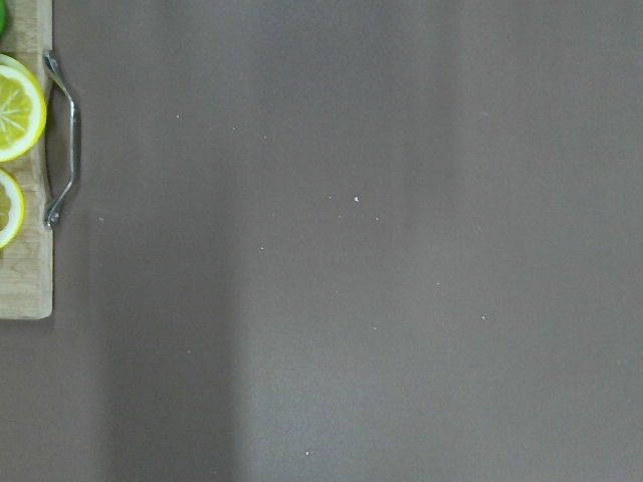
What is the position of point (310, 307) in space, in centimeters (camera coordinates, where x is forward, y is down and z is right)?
(33.0, 4.8, -0.8)

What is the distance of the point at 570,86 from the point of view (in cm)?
32.9

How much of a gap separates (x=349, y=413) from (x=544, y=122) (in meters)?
0.250

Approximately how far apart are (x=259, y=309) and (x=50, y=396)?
0.159 m

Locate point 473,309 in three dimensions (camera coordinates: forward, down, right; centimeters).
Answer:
(33.3, 5.0, 10.8)

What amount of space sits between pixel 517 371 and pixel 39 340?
34.0 centimetres

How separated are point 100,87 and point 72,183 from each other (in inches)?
2.71

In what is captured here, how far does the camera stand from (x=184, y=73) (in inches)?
12.68

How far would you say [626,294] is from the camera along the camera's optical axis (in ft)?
1.099

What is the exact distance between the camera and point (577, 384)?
33.6 cm

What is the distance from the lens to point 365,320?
1.086ft

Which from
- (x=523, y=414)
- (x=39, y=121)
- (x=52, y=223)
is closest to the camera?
(x=39, y=121)

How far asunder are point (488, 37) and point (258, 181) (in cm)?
19.1

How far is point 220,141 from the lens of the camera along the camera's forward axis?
1.063 ft

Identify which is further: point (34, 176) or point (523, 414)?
point (523, 414)

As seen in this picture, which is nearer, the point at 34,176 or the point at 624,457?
the point at 34,176

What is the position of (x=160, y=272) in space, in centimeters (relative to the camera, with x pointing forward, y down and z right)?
(32.6, 2.3, -11.4)

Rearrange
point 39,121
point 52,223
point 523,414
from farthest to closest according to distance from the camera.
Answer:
1. point 523,414
2. point 52,223
3. point 39,121

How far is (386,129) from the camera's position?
1.073 feet

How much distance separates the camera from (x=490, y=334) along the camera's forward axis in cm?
33.4

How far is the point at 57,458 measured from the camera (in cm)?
32.7

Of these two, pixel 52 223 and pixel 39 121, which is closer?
pixel 39 121

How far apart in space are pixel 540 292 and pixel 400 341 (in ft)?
0.349
